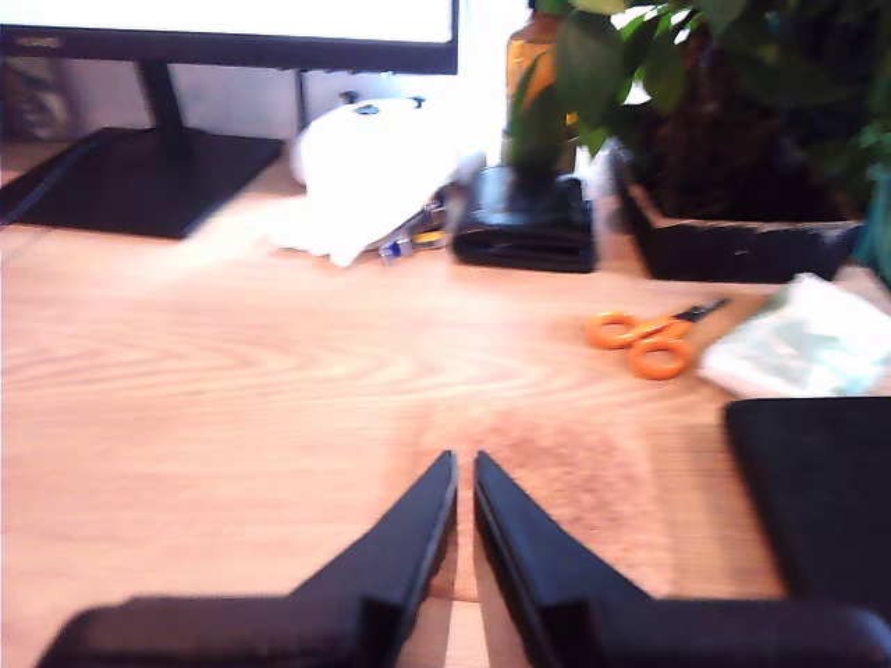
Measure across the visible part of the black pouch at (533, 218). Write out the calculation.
Actual span ≈ 8.2 cm
Edge pixels: (464, 213), (591, 223)
Apparent span = sqrt((591 - 464)^2 + (223 - 213)^2) = 127 px
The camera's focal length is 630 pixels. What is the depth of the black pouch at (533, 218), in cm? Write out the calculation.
Distance = focal length * actual span / apparent span = 630 * 8.2 / 127 = 40.7 cm
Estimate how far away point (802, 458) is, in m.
0.242
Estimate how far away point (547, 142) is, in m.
0.467
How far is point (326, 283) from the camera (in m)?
0.386
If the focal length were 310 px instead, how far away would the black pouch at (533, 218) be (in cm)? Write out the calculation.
Distance = focal length * actual span / apparent span = 310 * 8.2 / 127 = 20.0 cm
